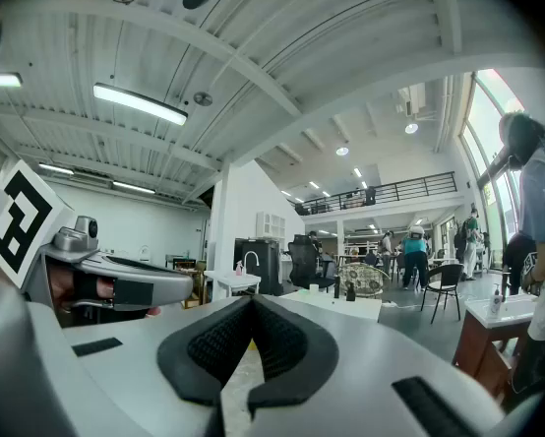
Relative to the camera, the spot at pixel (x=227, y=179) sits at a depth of 2.429 metres.
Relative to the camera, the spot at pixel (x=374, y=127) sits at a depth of 4.906 metres.
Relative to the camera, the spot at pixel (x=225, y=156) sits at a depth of 2.643 metres.
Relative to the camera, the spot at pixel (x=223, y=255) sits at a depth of 2.183 metres.
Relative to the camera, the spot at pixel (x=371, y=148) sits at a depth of 5.445 metres.
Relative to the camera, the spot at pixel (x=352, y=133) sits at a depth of 5.495 metres.
